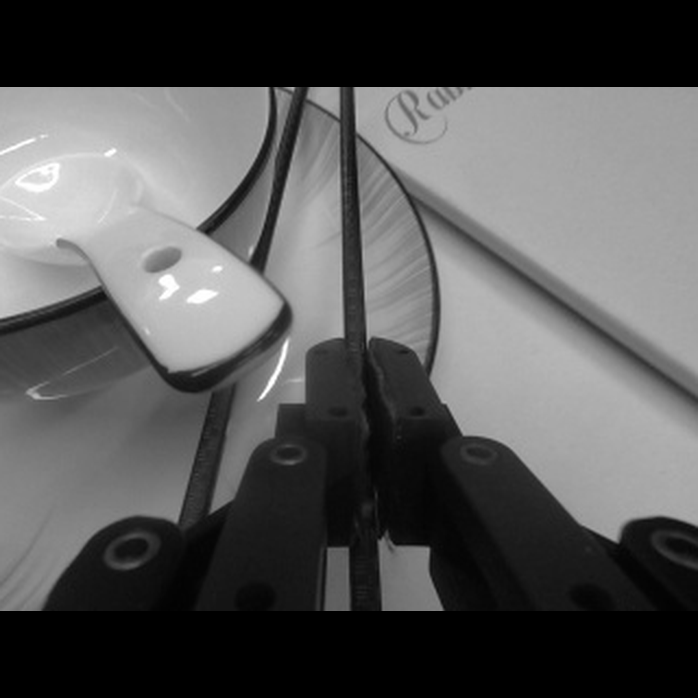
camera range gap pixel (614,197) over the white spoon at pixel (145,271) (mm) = 153
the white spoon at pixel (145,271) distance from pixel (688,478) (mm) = 175
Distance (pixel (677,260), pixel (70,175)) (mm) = 227
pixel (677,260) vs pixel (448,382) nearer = pixel (448,382)
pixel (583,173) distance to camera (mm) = 219
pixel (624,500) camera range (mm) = 152
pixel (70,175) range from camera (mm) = 131
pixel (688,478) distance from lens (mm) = 159
